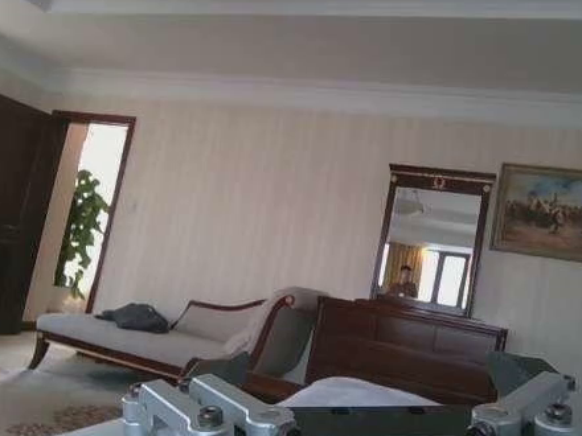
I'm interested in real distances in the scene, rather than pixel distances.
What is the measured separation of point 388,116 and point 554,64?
3.925ft

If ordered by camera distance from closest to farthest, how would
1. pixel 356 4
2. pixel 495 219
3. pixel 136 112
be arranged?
pixel 356 4 < pixel 495 219 < pixel 136 112

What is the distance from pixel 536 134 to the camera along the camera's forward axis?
341.3cm

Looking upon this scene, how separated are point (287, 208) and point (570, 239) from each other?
78.43 inches

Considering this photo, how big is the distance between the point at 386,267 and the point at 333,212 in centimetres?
58.1

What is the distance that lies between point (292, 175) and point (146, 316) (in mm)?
1479

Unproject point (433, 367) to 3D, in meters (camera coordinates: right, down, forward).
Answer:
(0.830, 0.878, 2.951)

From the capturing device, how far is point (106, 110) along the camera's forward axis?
4.763 meters

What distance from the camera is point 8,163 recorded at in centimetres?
460.1

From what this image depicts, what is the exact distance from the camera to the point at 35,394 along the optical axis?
3.073m

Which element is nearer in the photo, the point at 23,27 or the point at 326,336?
the point at 326,336

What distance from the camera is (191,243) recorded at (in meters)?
4.221

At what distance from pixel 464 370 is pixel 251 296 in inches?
66.65

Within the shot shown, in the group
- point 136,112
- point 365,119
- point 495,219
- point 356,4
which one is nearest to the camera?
point 356,4

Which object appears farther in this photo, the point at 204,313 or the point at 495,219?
the point at 204,313

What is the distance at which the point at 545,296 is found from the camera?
3201mm

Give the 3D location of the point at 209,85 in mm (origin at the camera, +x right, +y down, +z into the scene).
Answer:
(-658, -1088, 4408)

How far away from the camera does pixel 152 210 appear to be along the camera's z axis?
14.447 feet

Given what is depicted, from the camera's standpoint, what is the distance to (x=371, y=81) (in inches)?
149.98

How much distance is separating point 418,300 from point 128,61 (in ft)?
9.935

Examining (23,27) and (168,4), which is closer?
(168,4)

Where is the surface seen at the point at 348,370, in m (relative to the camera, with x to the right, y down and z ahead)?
(0.351, 0.931, 3.124)

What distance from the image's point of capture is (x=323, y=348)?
10.567 feet
